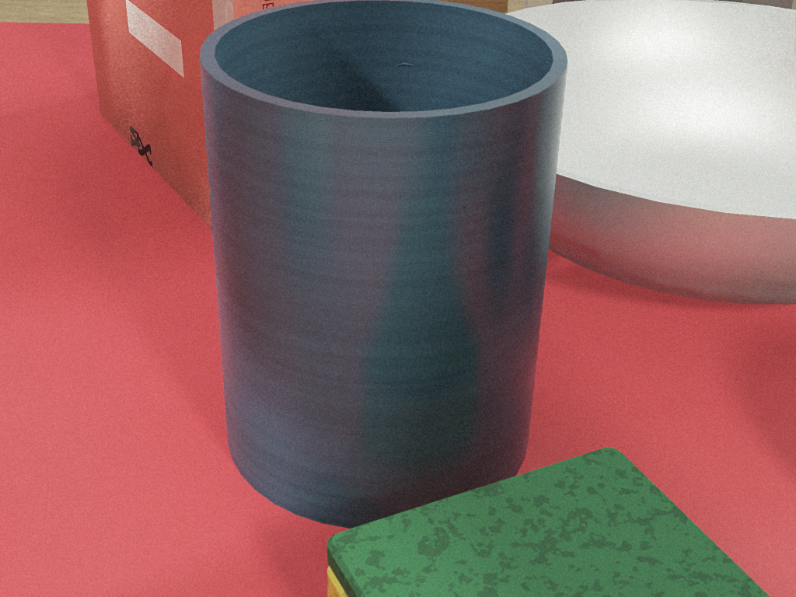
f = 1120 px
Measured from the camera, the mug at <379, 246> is 217 millimetres away.
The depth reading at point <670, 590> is 204 millimetres.
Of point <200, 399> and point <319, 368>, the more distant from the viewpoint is point <200, 399>.
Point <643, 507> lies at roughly 223 millimetres from the camera.
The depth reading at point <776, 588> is 242 millimetres.
